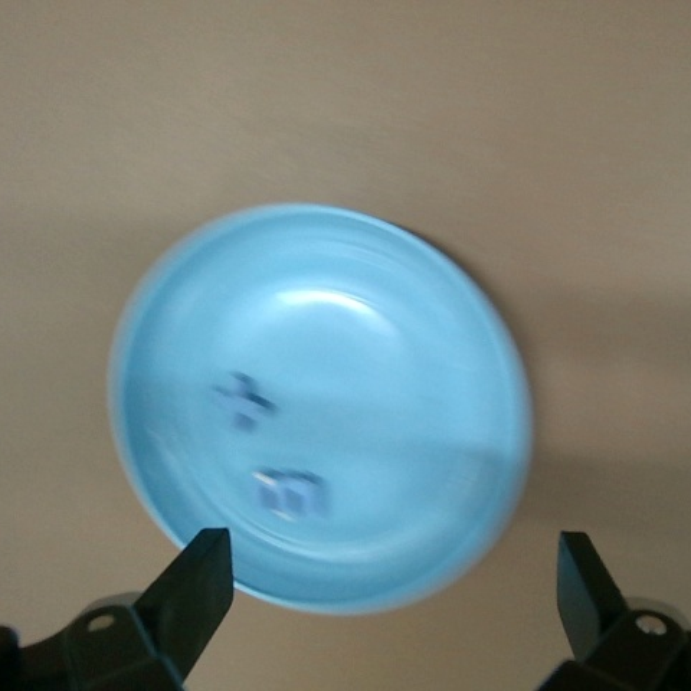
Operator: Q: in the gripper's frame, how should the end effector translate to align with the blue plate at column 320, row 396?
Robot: left by 45mm and up by 29mm
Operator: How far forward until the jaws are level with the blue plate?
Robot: 119mm
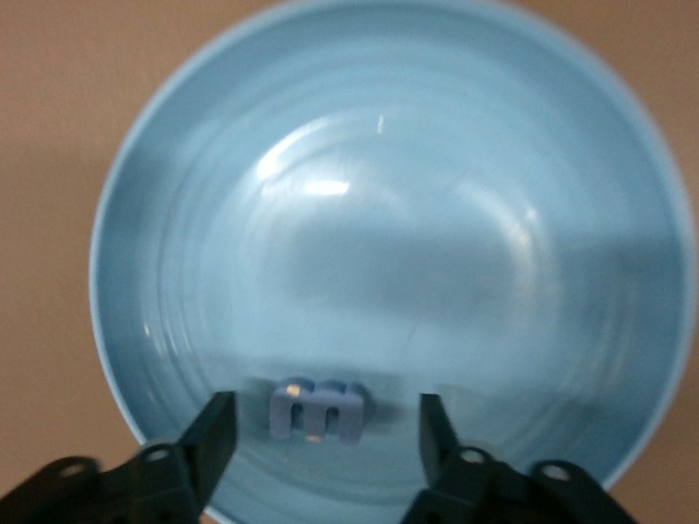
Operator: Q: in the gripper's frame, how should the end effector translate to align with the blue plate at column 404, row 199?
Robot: right by 29mm and up by 87mm
